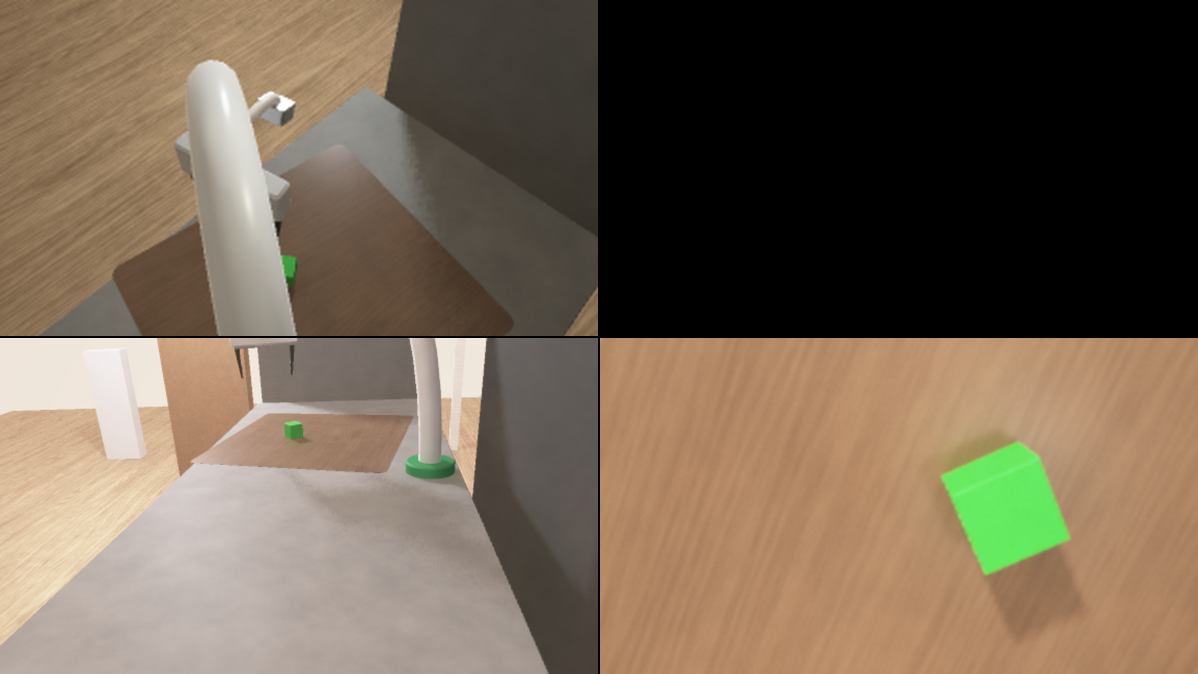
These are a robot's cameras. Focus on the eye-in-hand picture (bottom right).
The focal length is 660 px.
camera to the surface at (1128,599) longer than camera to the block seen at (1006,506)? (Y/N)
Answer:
Y.
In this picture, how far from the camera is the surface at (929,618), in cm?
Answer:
28.7 cm.
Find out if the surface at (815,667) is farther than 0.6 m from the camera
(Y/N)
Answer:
N.
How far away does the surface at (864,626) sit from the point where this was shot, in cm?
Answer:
Approximately 28.7 cm.
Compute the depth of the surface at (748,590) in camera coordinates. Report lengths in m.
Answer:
0.280 m.
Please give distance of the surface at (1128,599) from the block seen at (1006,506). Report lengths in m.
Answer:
approx 0.088 m
